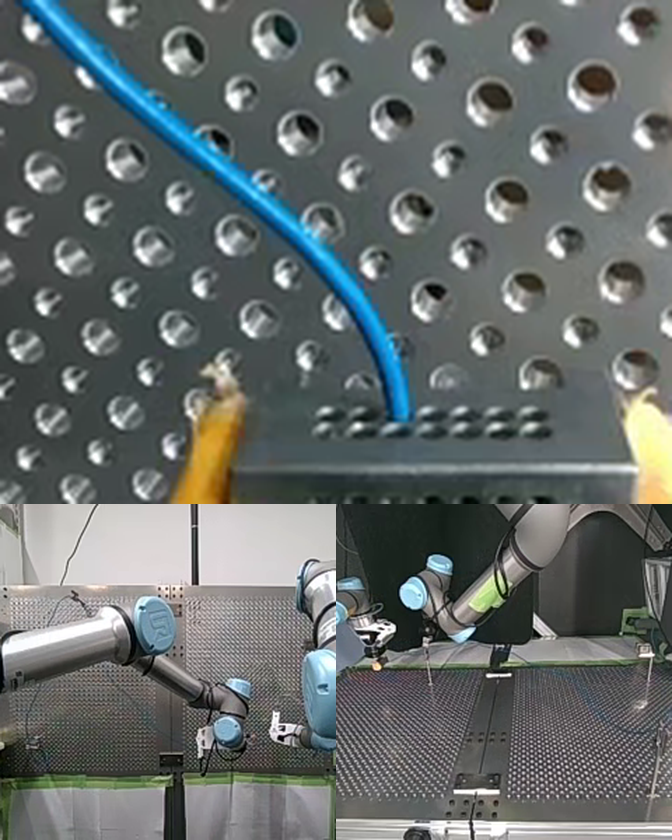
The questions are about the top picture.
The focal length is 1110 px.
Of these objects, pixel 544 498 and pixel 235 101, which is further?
pixel 235 101

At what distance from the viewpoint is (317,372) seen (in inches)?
9.85

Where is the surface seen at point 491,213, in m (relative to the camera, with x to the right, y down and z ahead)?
(0.032, -0.008, 0.225)

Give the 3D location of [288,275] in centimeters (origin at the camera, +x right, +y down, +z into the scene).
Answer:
(-1.1, 0.5, 24.6)

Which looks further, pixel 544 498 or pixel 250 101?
pixel 250 101

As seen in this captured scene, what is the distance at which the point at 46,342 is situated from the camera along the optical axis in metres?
0.268

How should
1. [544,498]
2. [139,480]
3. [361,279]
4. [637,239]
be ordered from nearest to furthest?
[544,498]
[637,239]
[361,279]
[139,480]

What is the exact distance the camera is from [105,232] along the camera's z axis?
0.827 ft

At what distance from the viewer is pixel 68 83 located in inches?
9.49

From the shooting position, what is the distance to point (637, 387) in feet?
0.756

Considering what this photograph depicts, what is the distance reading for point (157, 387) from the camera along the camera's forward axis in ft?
0.865

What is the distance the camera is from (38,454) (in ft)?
0.936

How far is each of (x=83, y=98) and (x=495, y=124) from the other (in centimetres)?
8.8

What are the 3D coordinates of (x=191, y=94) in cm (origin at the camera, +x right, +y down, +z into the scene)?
(-3.0, -3.2, 23.4)

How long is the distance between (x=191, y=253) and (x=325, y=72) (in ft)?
0.170

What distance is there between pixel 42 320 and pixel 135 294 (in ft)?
0.079

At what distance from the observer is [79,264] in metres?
0.260

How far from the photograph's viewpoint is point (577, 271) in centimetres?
22.4

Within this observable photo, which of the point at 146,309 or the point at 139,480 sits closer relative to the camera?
the point at 146,309

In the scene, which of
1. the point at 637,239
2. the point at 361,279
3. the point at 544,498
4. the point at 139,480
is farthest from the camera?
the point at 139,480

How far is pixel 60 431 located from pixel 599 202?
0.144 metres

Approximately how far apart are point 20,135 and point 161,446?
0.079 meters

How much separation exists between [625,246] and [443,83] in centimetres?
4.9
